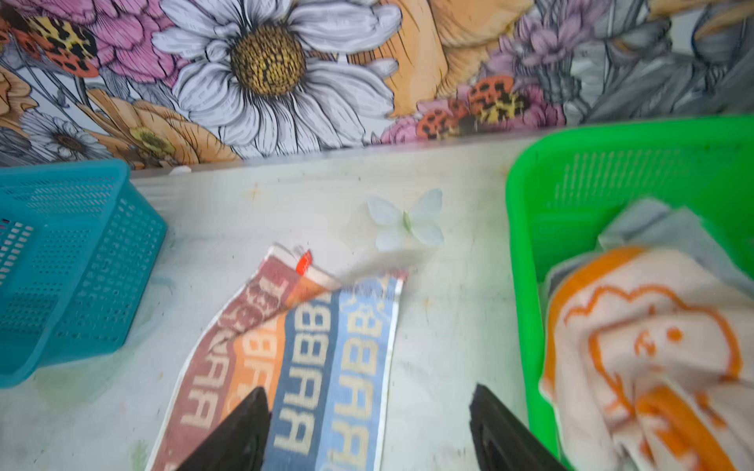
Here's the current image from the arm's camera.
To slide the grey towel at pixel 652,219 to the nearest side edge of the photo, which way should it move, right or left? right
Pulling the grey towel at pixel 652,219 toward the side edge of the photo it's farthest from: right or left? left
